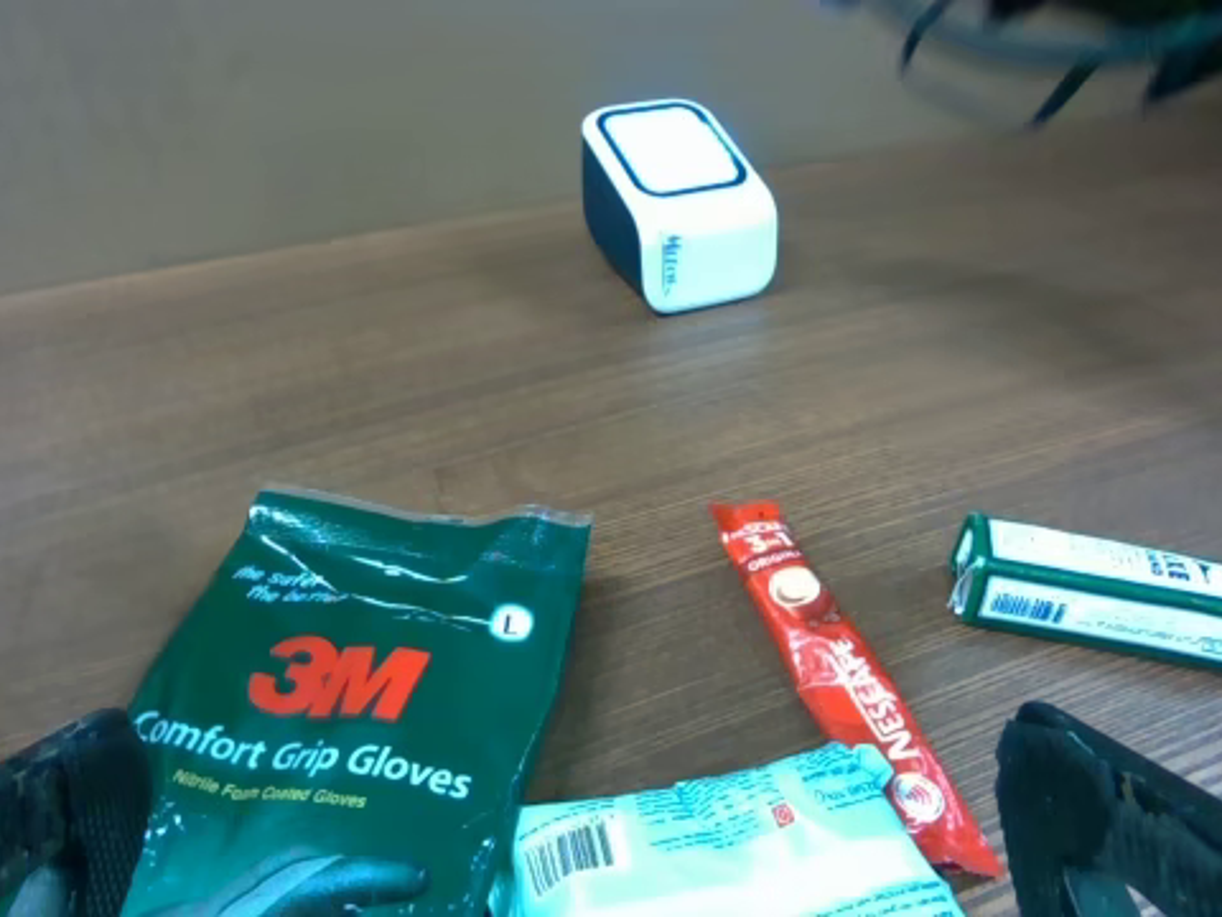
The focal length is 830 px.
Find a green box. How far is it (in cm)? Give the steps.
Pixel: (1052, 584)
Edges: (1105, 648), (1126, 546)
Span in pixels = √((1126 − 1105)² + (648 − 546)²) = 104 px
True span ≈ 3.6 cm
Depth = focal length × true span / span in pixels = 830 × 3.6 / 104 = 28.7 cm
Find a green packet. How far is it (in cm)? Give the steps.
Pixel: (339, 709)
Edges: (136, 700), (543, 724)
Span in pixels = √((543 − 136)² + (724 − 700)²) = 408 px
True span ≈ 13.2 cm
Depth = focal length × true span / span in pixels = 830 × 13.2 / 408 = 26.9 cm
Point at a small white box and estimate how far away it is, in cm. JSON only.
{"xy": [673, 192], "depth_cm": 46.6}
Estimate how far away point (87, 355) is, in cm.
46.3
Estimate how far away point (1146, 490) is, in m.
0.358
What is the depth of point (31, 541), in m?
0.346
